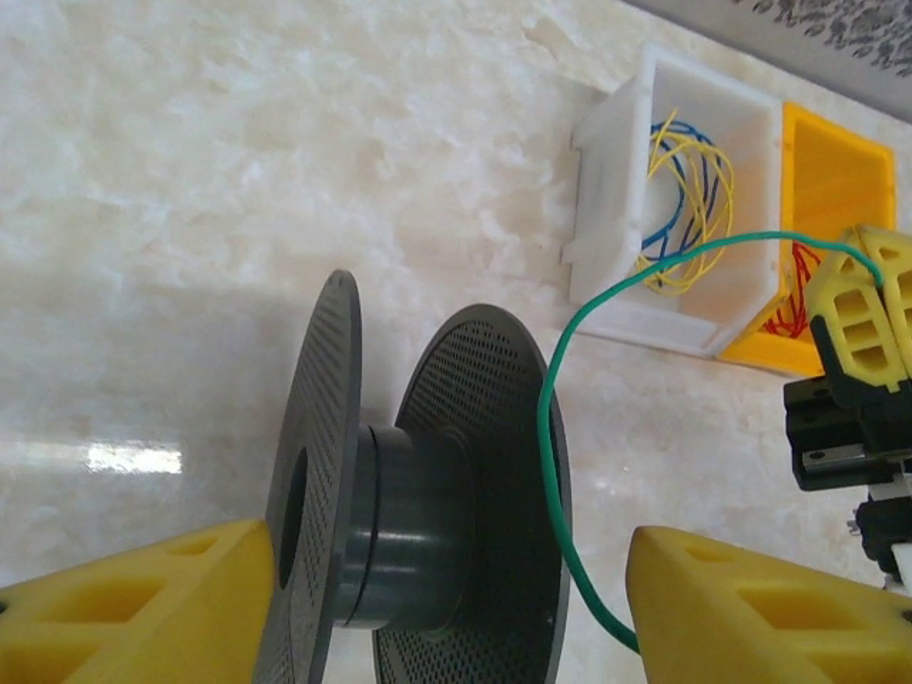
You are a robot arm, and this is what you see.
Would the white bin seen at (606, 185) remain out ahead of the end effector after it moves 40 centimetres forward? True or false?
false
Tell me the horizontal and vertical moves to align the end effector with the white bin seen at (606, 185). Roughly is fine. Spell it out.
ten centimetres to the right, one centimetre up
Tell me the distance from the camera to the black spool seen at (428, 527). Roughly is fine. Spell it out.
twenty-one centimetres
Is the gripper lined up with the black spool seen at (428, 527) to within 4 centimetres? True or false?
false
